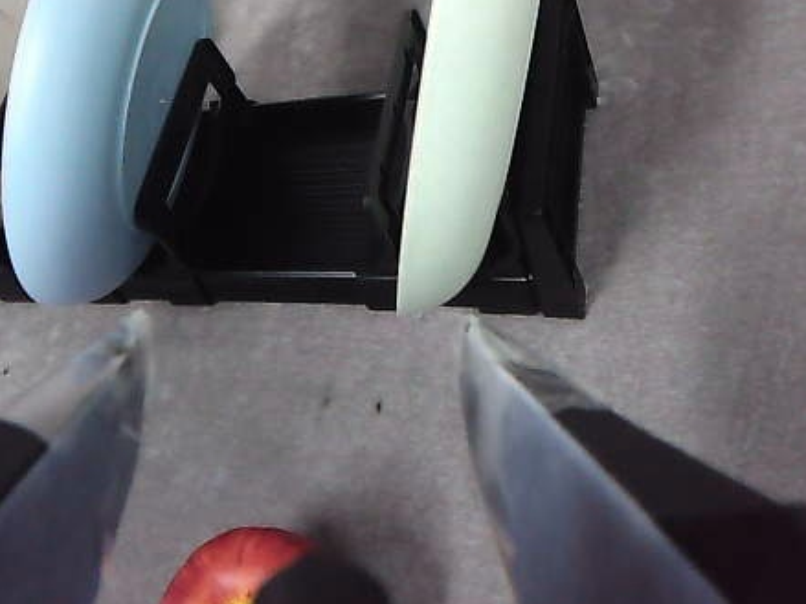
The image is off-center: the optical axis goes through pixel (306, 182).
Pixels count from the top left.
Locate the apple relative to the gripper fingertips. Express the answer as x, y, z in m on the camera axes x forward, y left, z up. [0.130, 0.030, -0.104]
